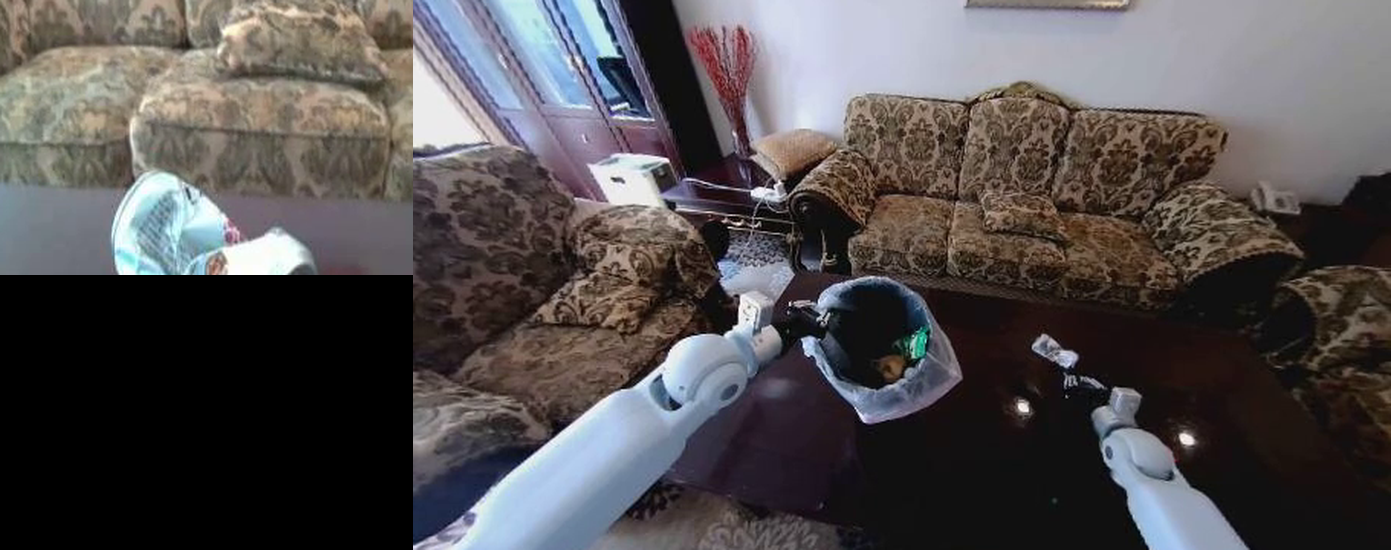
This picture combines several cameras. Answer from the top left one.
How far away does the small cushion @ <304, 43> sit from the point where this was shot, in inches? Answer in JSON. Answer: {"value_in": 45.1}
